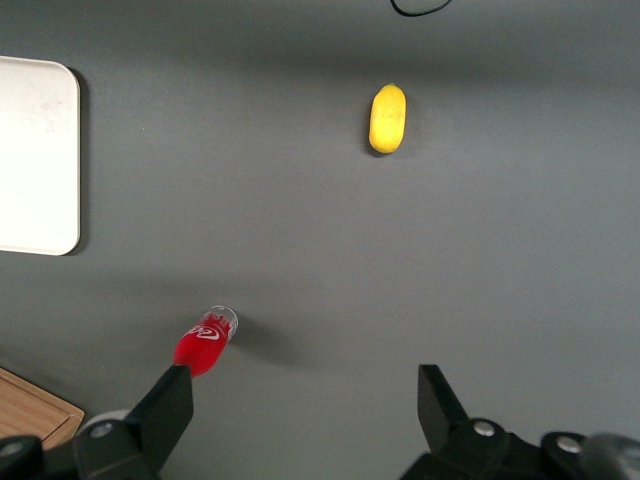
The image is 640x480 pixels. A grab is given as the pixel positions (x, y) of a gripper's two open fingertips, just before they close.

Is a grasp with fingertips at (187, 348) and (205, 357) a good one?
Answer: No

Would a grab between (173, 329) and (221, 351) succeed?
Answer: No

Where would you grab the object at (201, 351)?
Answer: [[163, 349], [229, 354]]

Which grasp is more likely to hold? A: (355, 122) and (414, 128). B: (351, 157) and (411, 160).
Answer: A

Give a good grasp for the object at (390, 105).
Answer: [[362, 117], [408, 122]]

